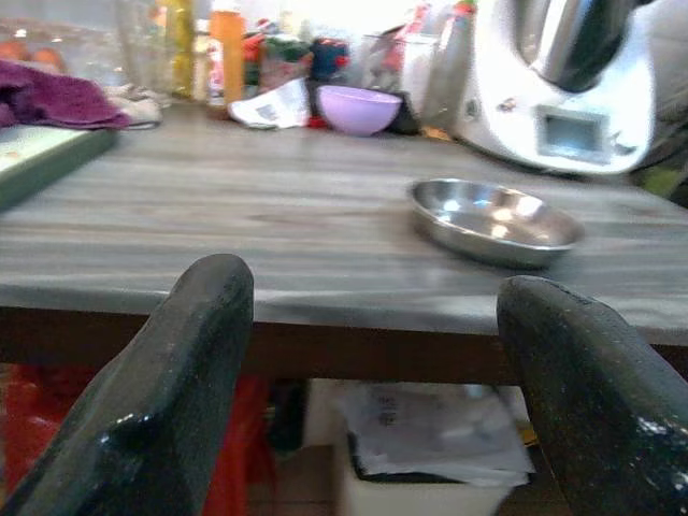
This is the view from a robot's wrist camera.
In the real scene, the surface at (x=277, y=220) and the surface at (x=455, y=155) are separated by 17.3 inches, point to point.
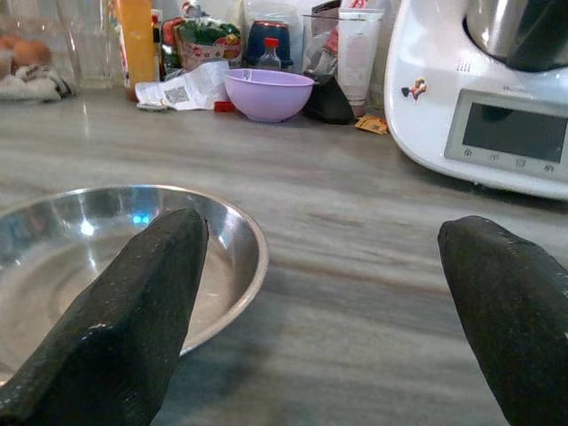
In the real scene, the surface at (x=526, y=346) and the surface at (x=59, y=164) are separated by 15.3 inches, point to point.
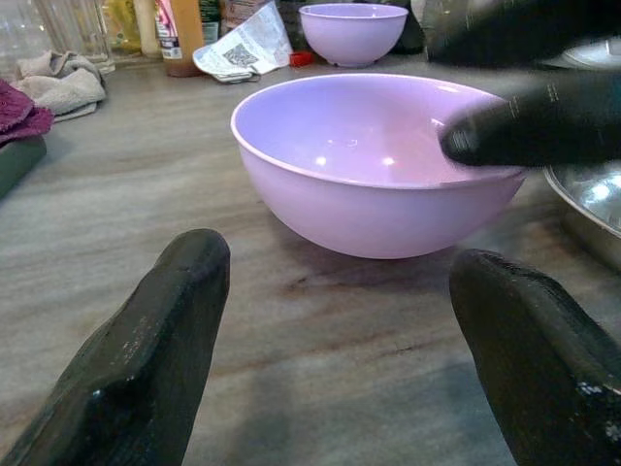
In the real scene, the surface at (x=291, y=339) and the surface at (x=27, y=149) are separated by 9.8 inches, point to point.
